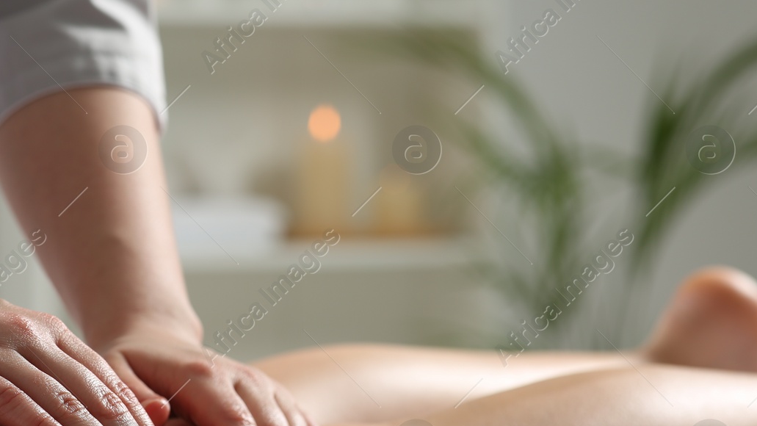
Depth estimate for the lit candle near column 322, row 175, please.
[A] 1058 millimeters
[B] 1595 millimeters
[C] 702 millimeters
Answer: [B]
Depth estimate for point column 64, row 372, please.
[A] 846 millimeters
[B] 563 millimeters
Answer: [B]
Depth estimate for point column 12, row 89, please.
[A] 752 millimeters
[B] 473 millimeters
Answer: [A]
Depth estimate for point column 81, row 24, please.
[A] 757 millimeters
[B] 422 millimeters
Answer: [A]
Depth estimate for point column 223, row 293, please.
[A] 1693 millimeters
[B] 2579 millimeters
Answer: [A]
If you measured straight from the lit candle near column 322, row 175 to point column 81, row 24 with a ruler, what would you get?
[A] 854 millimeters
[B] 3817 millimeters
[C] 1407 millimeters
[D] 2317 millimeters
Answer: [A]
